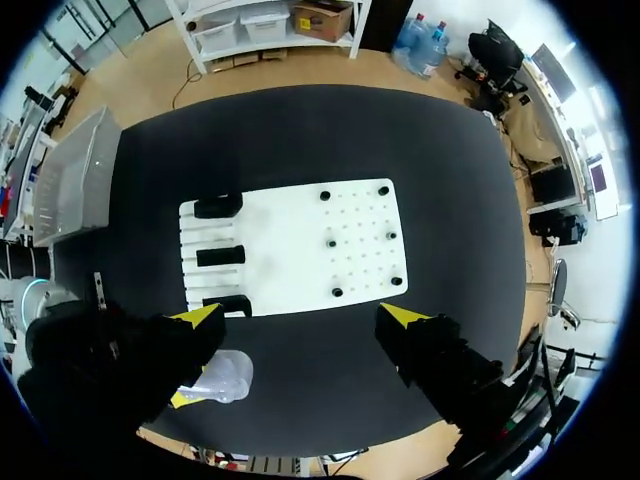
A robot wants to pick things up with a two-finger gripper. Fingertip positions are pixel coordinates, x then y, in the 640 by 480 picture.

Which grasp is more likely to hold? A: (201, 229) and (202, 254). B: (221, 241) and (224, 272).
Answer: B

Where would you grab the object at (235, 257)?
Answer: [[223, 239], [226, 273]]

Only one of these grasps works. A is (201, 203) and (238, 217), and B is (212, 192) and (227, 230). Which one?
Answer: B

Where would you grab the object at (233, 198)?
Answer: [[222, 192], [222, 228]]

